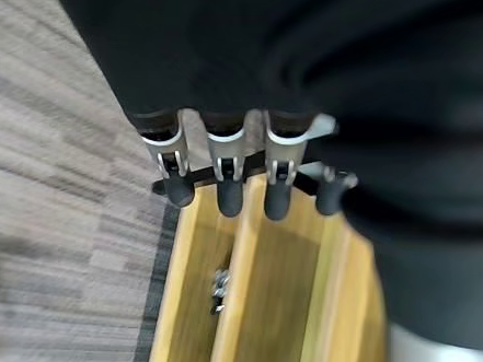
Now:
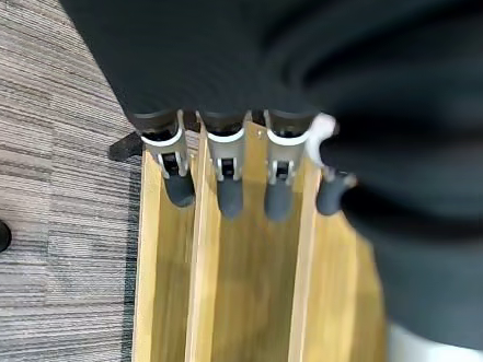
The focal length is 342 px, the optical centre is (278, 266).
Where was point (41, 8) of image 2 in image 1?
hidden
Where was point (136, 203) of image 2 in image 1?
[167, 232]
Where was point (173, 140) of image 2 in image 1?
on the gripper
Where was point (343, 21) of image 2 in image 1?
on the gripper
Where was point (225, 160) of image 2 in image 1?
on the gripper
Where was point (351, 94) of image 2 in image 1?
on the gripper
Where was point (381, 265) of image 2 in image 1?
on the gripper
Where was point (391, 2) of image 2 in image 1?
on the gripper
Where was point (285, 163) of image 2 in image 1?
on the gripper
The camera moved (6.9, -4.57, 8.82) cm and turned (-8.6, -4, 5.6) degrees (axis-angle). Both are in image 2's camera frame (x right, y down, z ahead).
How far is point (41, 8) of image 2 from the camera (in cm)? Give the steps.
Match in image 1: hidden, so can't triangulate
Estimated depth: about 51.3 cm
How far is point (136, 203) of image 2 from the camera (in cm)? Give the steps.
Match in image 1: (167, 232)
Lens distortion: small
With the camera's turn undone = (167, 232) rotated by (8.6, 4, -5.6) degrees = (185, 190)
Shift in x = 185 - 136 = 49 px
Pixels from centre = 185 - 278 = -93 px
Depth = (focal length * move right - pixels from centre * move ahead) / shift = (342 * 6.9 - (-93) * 8.82) / 49 = (2359.8 - (-820.26)) / 49 = 3180.06 / 49 = 64.9 cm
